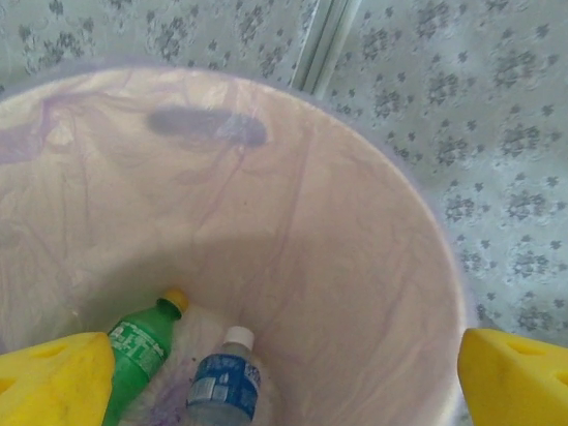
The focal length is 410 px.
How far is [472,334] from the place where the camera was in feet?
0.284

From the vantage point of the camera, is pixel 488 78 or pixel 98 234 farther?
pixel 488 78

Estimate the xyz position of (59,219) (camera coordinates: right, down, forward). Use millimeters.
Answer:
(-161, 5, 287)

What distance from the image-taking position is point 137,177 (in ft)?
1.024

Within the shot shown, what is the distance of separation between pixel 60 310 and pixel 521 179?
527mm

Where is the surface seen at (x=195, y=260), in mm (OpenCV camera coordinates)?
(-90, 47, 410)

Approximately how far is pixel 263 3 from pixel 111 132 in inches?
12.19

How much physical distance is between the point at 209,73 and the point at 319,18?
1.222 ft

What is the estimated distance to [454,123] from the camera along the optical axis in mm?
535

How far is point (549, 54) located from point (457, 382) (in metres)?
0.413

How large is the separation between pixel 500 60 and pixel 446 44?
68 mm

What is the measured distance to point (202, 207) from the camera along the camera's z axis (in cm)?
35.6

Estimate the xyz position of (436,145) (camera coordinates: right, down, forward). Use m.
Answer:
(0.212, -0.095, 0.567)

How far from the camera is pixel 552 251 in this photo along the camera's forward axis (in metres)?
0.517

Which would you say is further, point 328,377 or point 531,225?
point 531,225

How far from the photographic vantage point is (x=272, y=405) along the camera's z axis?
0.406 m

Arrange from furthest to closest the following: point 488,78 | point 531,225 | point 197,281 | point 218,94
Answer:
point 531,225 → point 488,78 → point 197,281 → point 218,94

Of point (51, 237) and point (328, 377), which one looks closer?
point (51, 237)

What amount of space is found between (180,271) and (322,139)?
0.726ft

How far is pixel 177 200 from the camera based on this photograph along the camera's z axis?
1.139ft

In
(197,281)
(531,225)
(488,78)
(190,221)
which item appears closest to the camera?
(190,221)

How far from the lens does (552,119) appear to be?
45.6 centimetres

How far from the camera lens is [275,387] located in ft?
1.364
